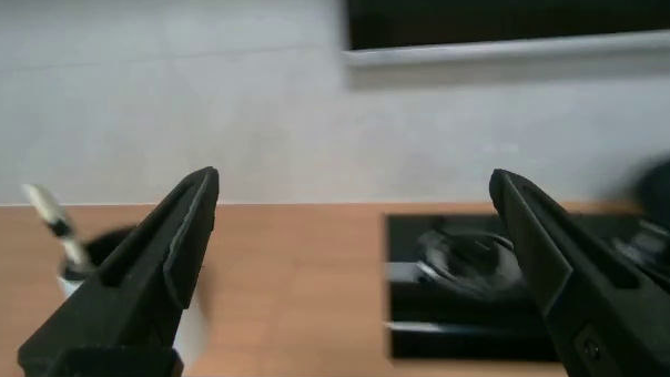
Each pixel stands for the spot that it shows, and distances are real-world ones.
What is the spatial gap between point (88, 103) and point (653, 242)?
1274mm

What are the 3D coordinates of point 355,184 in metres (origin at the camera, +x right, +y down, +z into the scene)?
(0.053, -0.009, 0.927)

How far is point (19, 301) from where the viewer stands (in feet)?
2.303

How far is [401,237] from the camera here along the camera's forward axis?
787 millimetres

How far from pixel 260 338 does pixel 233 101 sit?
54.0 centimetres

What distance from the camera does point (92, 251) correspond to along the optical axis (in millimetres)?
493

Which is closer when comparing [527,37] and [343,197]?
[527,37]

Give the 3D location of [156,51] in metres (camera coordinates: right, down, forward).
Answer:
(-0.407, -0.313, 0.821)

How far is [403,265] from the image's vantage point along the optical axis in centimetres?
70.7

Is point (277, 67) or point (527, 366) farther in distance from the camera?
point (277, 67)

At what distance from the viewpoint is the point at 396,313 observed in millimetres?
605

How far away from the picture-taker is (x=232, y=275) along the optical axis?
0.719 metres

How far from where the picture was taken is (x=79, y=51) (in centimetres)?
83.9

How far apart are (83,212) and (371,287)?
85.5cm

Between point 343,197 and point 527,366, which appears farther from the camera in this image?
point 343,197

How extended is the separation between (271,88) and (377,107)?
0.248 m

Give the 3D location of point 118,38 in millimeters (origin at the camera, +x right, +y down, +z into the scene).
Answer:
(-494, -343, 816)

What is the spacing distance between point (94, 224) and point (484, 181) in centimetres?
99.0

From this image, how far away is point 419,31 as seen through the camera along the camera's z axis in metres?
0.660

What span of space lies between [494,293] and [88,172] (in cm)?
105.1

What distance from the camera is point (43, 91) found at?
2.938ft
